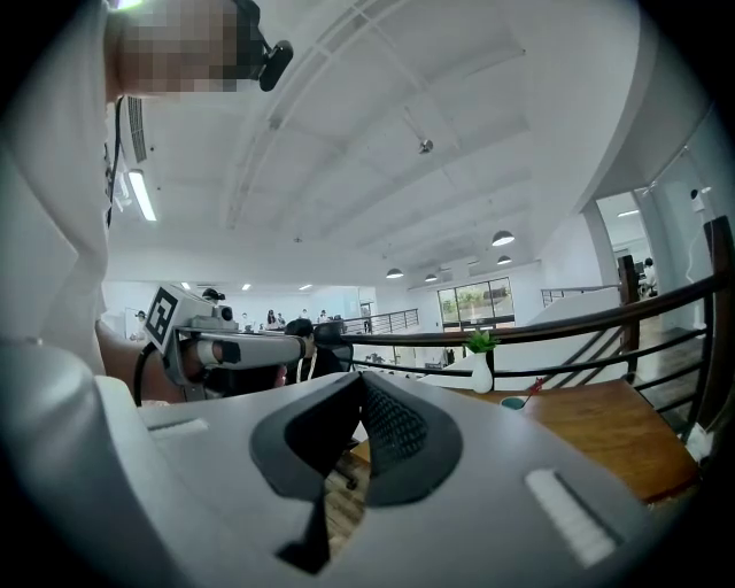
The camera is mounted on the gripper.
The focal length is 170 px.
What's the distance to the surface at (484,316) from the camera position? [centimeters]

683 centimeters

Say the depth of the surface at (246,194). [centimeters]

306 centimeters

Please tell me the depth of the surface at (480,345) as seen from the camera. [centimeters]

83 centimeters

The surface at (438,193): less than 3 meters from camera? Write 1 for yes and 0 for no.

0

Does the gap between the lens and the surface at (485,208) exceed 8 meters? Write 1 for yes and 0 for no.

0

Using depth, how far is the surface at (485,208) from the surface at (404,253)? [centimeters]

359 centimeters

